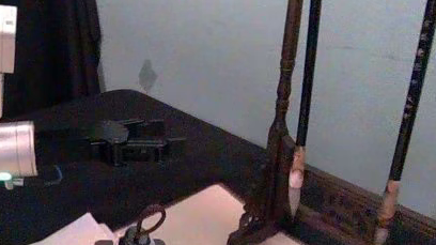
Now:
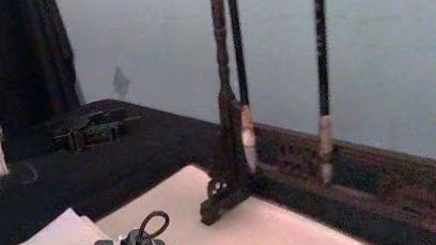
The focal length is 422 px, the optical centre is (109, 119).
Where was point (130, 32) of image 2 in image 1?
[169, 28]
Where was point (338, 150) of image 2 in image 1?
[399, 217]
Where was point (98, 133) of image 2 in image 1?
[139, 150]
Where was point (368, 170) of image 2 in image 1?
[428, 244]
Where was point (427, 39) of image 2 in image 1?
out of view
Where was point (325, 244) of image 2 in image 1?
out of view
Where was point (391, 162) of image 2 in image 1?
out of view
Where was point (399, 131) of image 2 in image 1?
out of view
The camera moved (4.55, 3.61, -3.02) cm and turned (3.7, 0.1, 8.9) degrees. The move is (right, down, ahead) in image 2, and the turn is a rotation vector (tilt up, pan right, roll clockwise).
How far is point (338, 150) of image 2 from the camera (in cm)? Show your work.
Match in image 1: (399, 217)
Lens distortion: small
Corrected for the turn = (399, 217) rotated by (-3.7, -0.1, -8.9) degrees = (416, 199)
Disparity in x = 416 − 338 = 78 px
Pixels from centre = 416 − 109 = 307 px
Depth = (focal length × move right − pixels from centre × move ahead) / disparity = (422 × 4.55 − 307 × (-3.02)) / 78 = (1920.1 − (-927.14)) / 78 = 2847.24 / 78 = 36.5 cm
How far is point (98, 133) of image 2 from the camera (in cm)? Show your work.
Match in image 1: (139, 150)
Lens distortion: small
Corrected for the turn = (139, 150) rotated by (-3.7, -0.1, -8.9) degrees = (145, 172)
Disparity in x = 145 − 98 = 47 px
Pixels from centre = 145 − 109 = 36 px
Depth = (focal length × move right − pixels from centre × move ahead) / disparity = (422 × 4.55 − 36 × (-3.02)) / 47 = (1920.1 − (-108.72)) / 47 = 2028.82 / 47 = 43.2 cm
